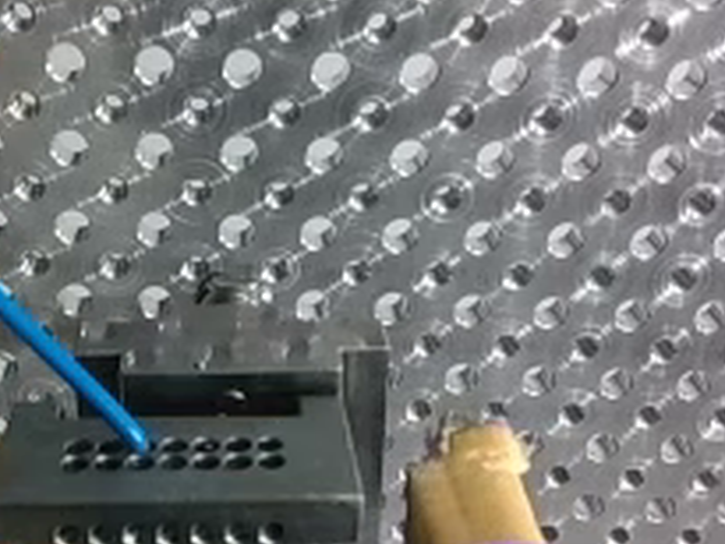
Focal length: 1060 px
> depth of the surface at (599, 443) relative to the surface at (666, 58), how much more
Tell me briefly.
Roughly 4.3 cm.
> Answer this for the image: the surface at (440, 51) closer to the camera than the surface at (564, 499)?
Yes.
> Compute the depth of the surface at (175, 93) in camera coordinates. Answer in a sentence.
It's roughly 24.8 cm from the lens.
> At what distance from the camera does the surface at (447, 287) appear? Tell me briefly.
Roughly 27.8 cm from the viewpoint.
> What's the distance to the surface at (585, 256) from the camera position? Tell me briefly.
Depth: 27.8 cm.
